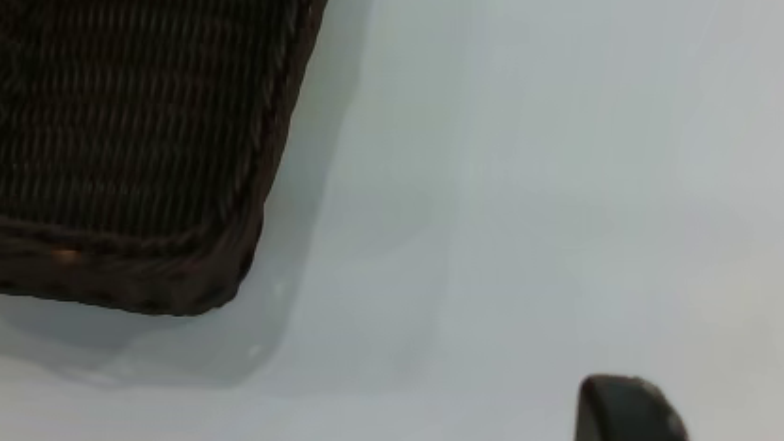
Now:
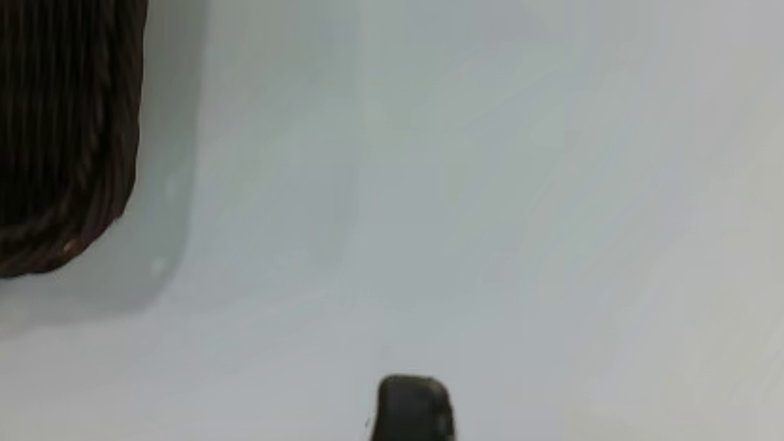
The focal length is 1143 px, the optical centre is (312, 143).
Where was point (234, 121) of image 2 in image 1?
[347, 239]
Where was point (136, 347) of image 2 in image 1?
[227, 413]
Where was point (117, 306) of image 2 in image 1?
[217, 375]
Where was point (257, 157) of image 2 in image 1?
[362, 271]
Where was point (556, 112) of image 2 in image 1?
[638, 277]
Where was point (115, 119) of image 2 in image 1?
[258, 174]
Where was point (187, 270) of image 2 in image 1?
[284, 355]
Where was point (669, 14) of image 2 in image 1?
[749, 212]
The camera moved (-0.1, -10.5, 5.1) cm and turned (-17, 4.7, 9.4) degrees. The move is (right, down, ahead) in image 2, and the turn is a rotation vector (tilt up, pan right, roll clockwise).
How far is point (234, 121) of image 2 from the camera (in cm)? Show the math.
In image 1: (347, 239)
Lens distortion: small
Without the rotation = (347, 239) rotated by (17, -4.7, -9.4) degrees = (240, -102)
Parallax in y = -102 - 121 = -223 px
Pixels from centre = -102 - 143 = -245 px
Depth = (focal length × move down - pixels from centre × move ahead) / parallax = (1143 × (-10.5) - (-245) × 5.1) / (-223) = (-12001.5 - (-1249.5)) / (-223) = -10752 / (-223) = 48.2 cm
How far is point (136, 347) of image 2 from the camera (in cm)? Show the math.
In image 1: (227, 413)
Lens distortion: small
Without the rotation = (227, 413) rotated by (17, -4.7, -9.4) degrees = (152, 89)
Parallax in y = 89 - 347 = -258 px
Pixels from centre = 89 - 143 = -54 px
Depth = (focal length × move down - pixels from centre × move ahead) / parallax = (1143 × (-10.5) - (-54) × 5.1) / (-258) = (-12001.5 - (-275.4)) / (-258) = -11726.1 / (-258) = 45.5 cm
